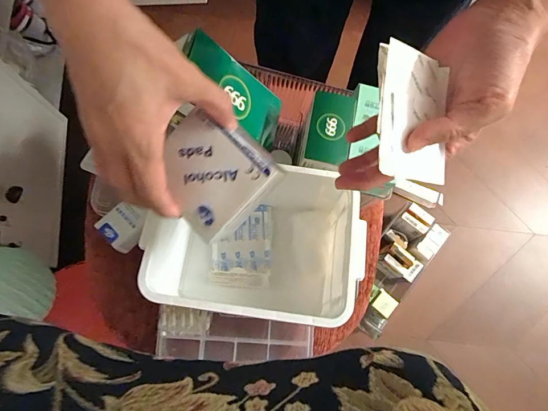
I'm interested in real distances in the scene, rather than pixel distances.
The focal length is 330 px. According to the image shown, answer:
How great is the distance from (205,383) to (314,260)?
0.748 feet

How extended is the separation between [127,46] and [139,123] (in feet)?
0.145

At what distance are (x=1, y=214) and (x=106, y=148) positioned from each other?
23.03 inches

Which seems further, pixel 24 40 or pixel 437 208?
pixel 437 208

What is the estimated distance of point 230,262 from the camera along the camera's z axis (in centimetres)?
44.5

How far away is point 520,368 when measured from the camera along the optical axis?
945 millimetres

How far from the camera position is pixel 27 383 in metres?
0.234

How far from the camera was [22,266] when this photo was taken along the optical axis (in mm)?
487

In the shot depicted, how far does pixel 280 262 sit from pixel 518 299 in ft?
3.088

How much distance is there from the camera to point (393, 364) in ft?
0.884

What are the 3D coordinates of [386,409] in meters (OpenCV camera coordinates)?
(0.074, 0.134, 0.218)

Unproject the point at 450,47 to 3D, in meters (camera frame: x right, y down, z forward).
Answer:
(0.133, -0.119, 0.250)

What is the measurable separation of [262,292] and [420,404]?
25.6 cm

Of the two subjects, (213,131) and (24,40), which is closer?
(213,131)

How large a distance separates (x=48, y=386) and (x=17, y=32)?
95.9 cm

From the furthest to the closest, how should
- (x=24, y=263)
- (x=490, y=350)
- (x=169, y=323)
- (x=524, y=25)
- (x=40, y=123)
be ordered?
(x=490, y=350) → (x=40, y=123) → (x=24, y=263) → (x=169, y=323) → (x=524, y=25)

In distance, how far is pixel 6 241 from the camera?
0.643 metres

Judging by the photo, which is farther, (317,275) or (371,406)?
(317,275)

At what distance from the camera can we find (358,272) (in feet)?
1.093

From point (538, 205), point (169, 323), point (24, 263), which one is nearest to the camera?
point (169, 323)

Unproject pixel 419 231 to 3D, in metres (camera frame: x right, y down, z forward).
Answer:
(0.394, 0.070, 0.899)

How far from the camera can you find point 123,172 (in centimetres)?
22.8

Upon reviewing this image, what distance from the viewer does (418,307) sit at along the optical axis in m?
0.952
